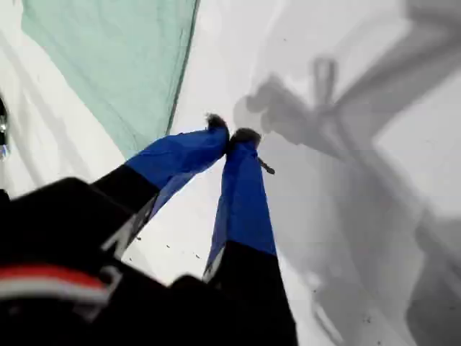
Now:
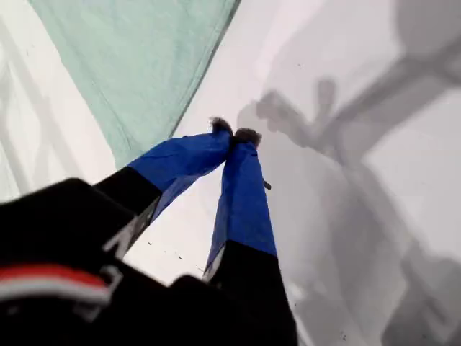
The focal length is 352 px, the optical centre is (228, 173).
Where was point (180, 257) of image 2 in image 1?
[197, 256]
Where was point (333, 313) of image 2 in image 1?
[353, 295]
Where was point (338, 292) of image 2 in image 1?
[355, 271]
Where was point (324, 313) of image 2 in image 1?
[344, 297]
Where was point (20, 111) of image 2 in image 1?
[39, 136]
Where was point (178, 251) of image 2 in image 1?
[195, 250]
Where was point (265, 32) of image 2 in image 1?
[246, 13]
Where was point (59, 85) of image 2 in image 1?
[69, 105]
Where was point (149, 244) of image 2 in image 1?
[167, 246]
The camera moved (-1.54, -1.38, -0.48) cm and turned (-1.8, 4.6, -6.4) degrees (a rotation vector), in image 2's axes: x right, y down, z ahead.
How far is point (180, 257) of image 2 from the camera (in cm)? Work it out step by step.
Match in image 1: (197, 256)
Lens distortion: small
With the camera's turn undone = (197, 256) rotated by (1.8, -4.6, 6.4) degrees = (160, 240)
Parallax in x = 160 − 180 = -20 px
Pixels from centre = 160 − 228 = -68 px
Depth = (focal length × move right − pixels from centre × move ahead) ÷ parallax = (352 × (-1.54) − (-68) × (-0.48)) ÷ (-20) = (-542.08 − 32.64) ÷ (-20) = -574.72 ÷ (-20) = 28.7 cm
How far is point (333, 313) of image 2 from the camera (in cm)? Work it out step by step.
Match in image 1: (353, 295)
Lens distortion: small
With the camera's turn undone = (353, 295) rotated by (1.8, -4.6, 6.4) degrees = (308, 291)
Parallax in x = 308 − 333 = -25 px
Pixels from centre = 308 − 228 = 80 px
Depth = (focal length × move right − pixels from centre × move ahead) ÷ parallax = (352 × (-1.54) − 80 × (-0.48)) ÷ (-25) = (-542.08 − (-38.4)) ÷ (-25) = -503.68 ÷ (-25) = 20.1 cm
